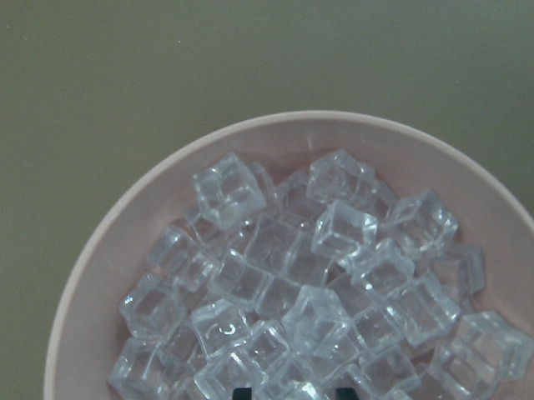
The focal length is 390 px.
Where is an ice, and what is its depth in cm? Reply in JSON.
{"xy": [229, 193], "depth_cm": 17.5}
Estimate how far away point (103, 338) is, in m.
0.17
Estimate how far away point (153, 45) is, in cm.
25.3
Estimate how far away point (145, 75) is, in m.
0.25
